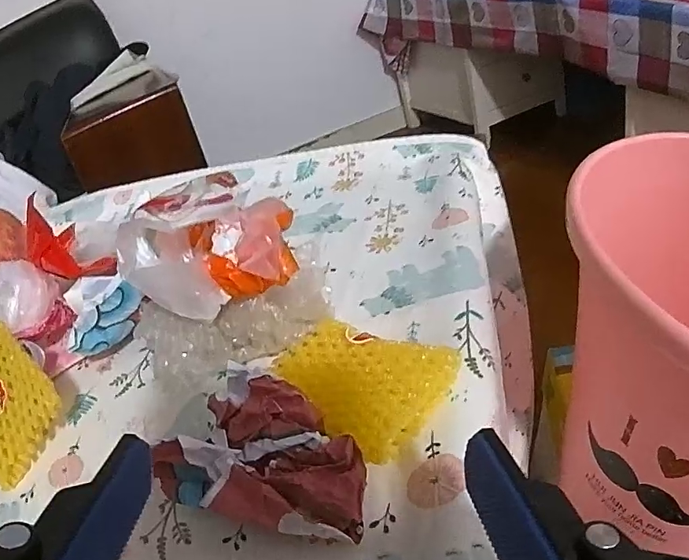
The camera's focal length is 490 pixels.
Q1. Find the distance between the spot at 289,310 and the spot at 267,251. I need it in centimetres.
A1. 4.0

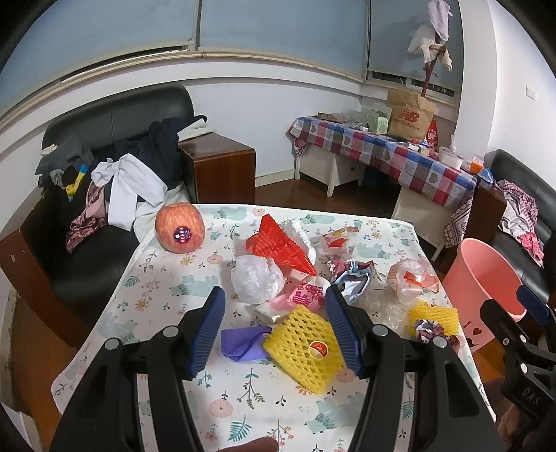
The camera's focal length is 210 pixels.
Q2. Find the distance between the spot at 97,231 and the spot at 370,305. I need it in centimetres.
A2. 75.3

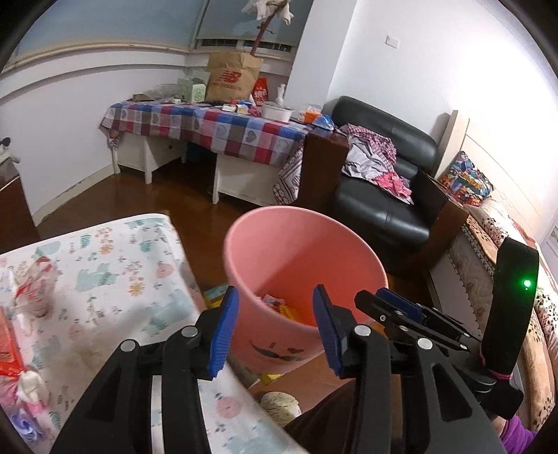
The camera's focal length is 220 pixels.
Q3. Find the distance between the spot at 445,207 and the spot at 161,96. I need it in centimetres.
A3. 175.3

